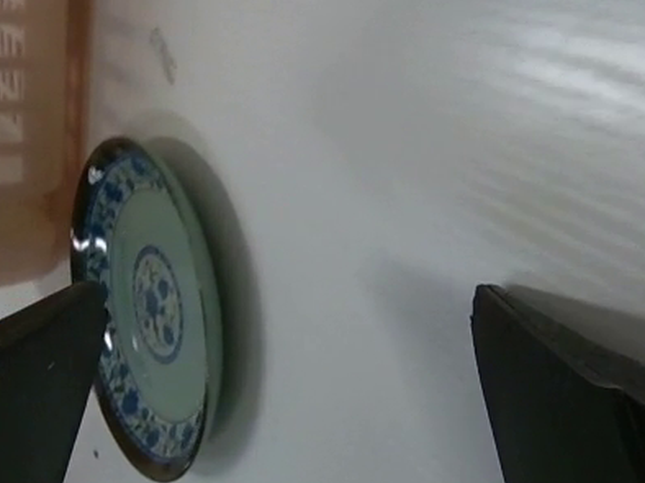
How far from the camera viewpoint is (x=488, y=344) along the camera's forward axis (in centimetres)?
13.7

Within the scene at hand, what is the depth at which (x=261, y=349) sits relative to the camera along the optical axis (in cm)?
23.0

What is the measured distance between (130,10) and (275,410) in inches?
7.54

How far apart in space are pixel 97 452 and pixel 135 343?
4.79 inches

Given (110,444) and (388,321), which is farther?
(110,444)

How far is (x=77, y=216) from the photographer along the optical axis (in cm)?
32.4

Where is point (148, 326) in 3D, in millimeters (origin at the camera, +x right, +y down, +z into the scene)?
(-82, 40, 301)

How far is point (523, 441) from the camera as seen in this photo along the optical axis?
0.115m

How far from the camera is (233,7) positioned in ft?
0.724

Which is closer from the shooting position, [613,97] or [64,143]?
[613,97]

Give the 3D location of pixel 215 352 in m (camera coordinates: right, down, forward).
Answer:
(-0.039, 0.040, 0.232)

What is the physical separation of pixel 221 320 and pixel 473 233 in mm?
129

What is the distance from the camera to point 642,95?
11.6cm

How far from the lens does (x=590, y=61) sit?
0.123 meters

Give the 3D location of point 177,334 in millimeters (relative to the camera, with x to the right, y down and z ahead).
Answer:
(-62, 40, 277)

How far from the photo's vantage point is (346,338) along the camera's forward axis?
0.191m

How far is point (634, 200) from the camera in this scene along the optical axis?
0.392 ft

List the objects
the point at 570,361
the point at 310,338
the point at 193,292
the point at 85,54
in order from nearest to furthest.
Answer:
the point at 570,361
the point at 310,338
the point at 193,292
the point at 85,54

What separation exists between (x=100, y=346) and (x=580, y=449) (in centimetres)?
10.5

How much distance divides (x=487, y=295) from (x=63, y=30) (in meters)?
0.274

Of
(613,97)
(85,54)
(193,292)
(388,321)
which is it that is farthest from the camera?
(85,54)

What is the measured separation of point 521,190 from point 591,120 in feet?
0.070
